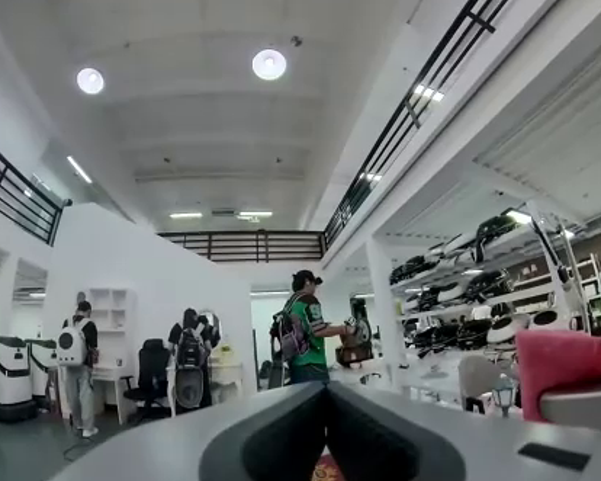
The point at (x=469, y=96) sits 1.33 m from the camera.
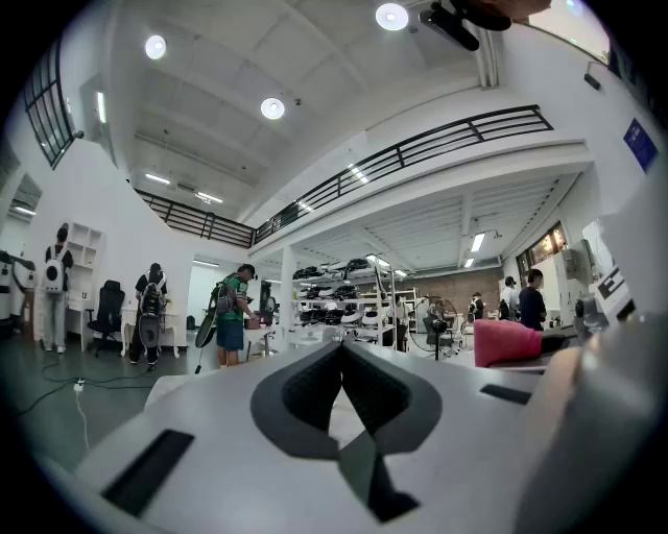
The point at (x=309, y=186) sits 4.91 m from the camera.
